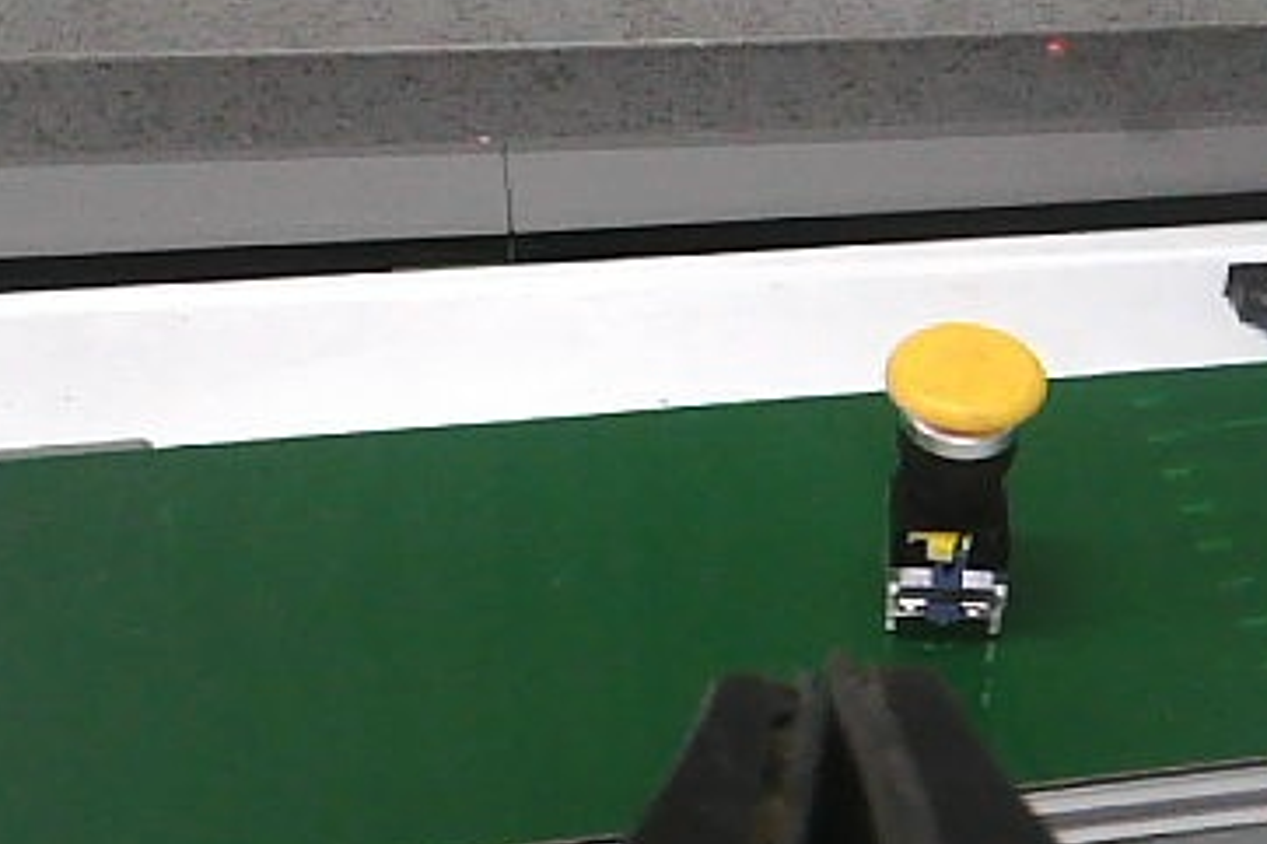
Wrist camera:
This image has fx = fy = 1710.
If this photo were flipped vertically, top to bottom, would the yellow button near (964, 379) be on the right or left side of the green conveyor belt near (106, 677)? Right.
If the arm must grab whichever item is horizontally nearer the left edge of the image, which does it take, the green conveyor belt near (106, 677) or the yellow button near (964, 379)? The green conveyor belt.
